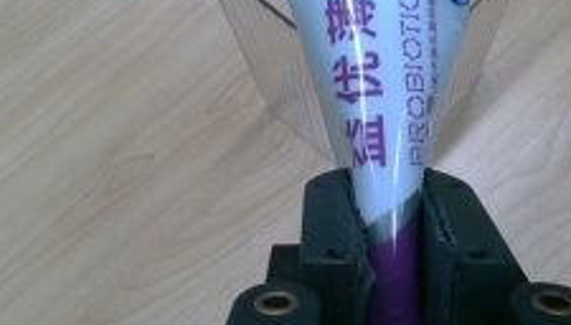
In the depth comparison of the point at x=59, y=125 and the tube seen at x=387, y=72, the closer one is the tube seen at x=387, y=72.
The camera sees the point at x=133, y=229 at a depth of 29 cm.
From the viewpoint of this photo, the point at x=224, y=237 is 28 cm away.
The vector from the tube seen at x=387, y=72 to the point at x=59, y=125 has a length of 28 cm.
Depth-wise, the point at x=36, y=168 exceeds the point at x=564, y=151 by 4 cm.
